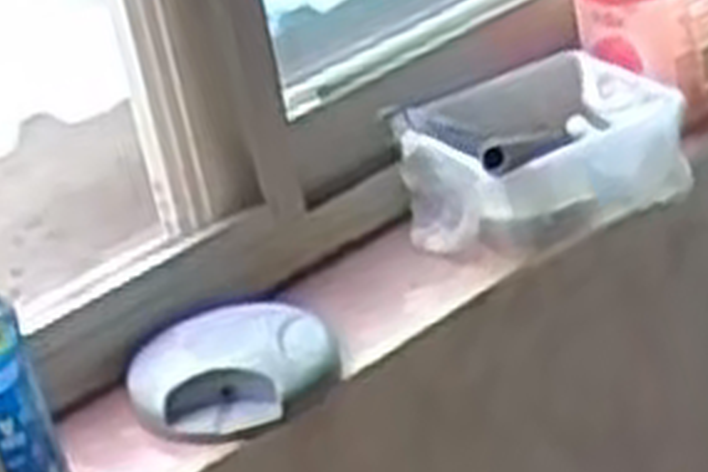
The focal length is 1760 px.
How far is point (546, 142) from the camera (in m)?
1.144
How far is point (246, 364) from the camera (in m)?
1.019
